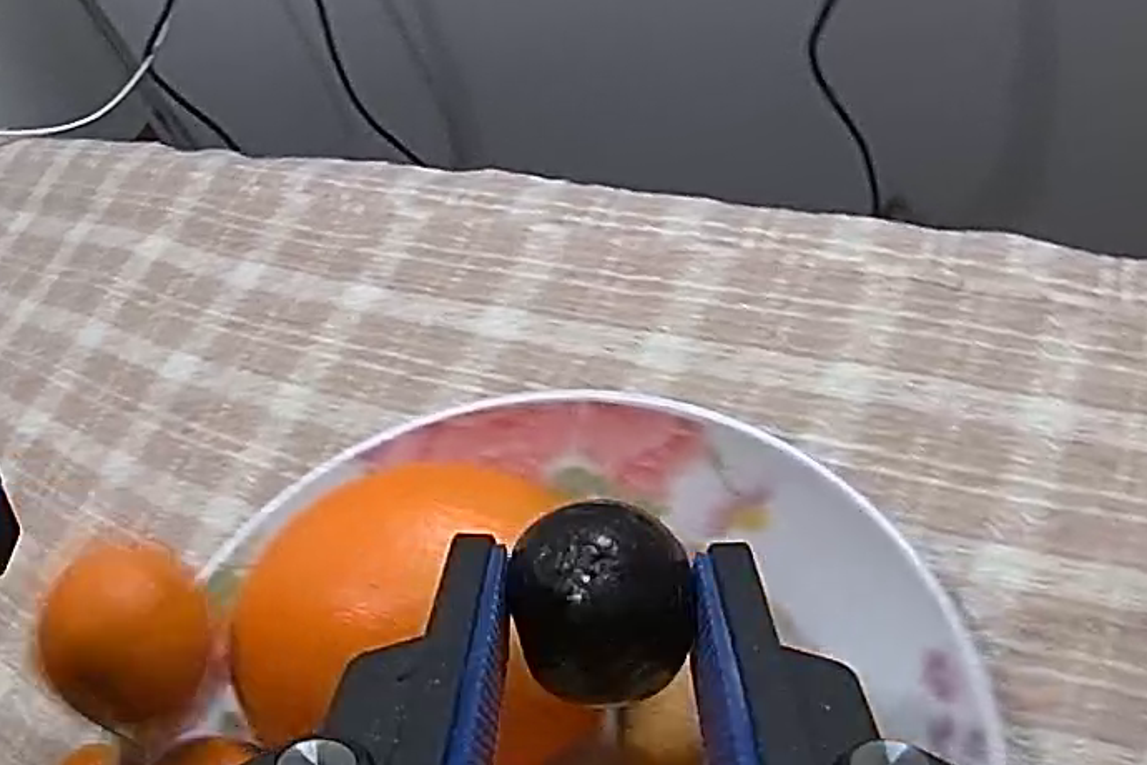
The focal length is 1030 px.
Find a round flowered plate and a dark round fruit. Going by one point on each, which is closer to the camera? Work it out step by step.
Round flowered plate: pixel (851, 594), depth ≈ 18.1 cm
Dark round fruit: pixel (594, 579), depth ≈ 10.9 cm
Comparison: 10.9 < 18.1
Answer: dark round fruit
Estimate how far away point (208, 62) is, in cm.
58.8
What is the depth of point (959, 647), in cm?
16.3
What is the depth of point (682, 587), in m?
0.11
